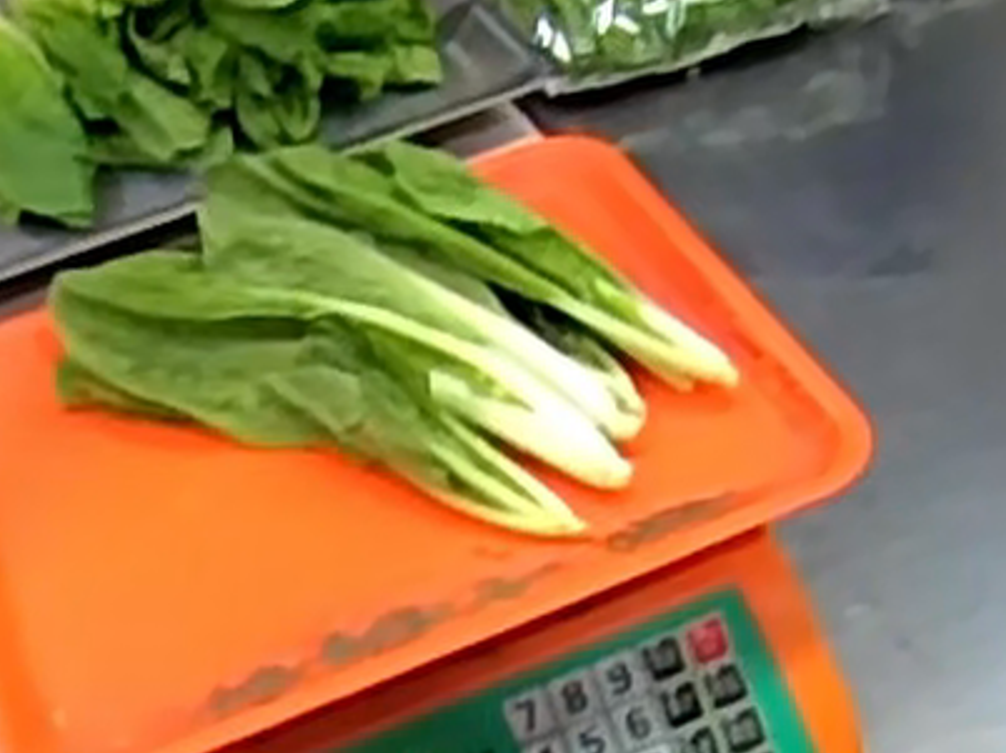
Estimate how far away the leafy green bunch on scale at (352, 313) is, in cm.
72.0
